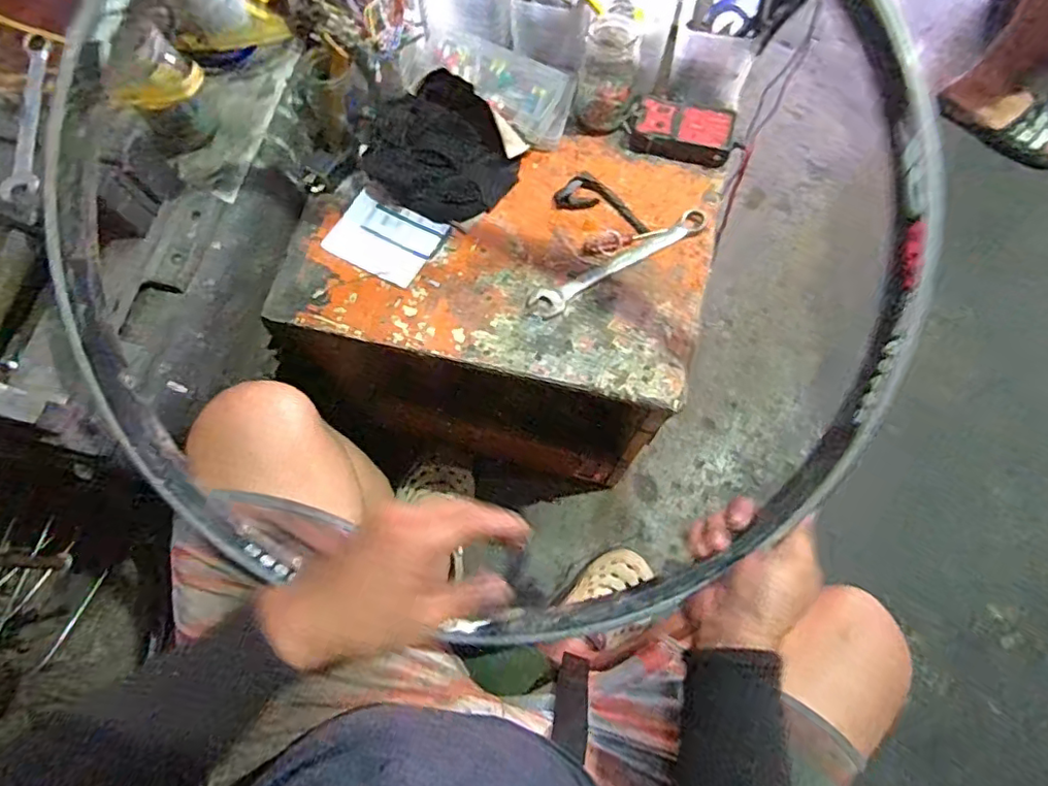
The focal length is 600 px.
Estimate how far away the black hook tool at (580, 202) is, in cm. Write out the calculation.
Edge pixels: (552, 198), (649, 228)
Real size across the line of sight ~ 10.8 cm
Apparent size = sqrt((649 - 552)**2 + (228 - 198)**2) = 102 px
Depth = focal length * real size / apparent size = 600 * 10.8 / 102 = 63.5 cm
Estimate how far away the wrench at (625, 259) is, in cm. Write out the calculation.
Edge pixels: (530, 311), (706, 214)
Real size across the line of sight ~ 20.8 cm
Apparent size = sqrt((706 - 530)**2 + (311 - 214)**2) = 201 px
Depth = focal length * real size / apparent size = 600 * 20.8 / 201 = 62.1 cm
